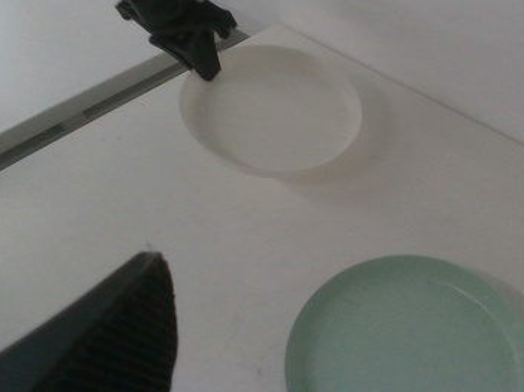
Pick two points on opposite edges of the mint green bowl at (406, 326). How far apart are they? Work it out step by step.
Actual size ≈ 18.1 cm
Opposite edges: (294, 324), (523, 324)
Apparent size = 523 − 294 = 229 px
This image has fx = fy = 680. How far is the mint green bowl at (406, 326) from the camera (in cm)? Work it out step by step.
Distance from the camera = focal length × actual size / apparent size = 680 × 18.1 / 229 = 53.7 cm
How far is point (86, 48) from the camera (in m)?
0.86
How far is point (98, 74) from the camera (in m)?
0.82
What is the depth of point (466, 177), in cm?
67.2
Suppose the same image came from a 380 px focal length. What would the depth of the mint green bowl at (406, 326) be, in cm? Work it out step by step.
Distance from the camera = focal length × actual size / apparent size = 380 × 18.1 / 229 = 30.0 cm
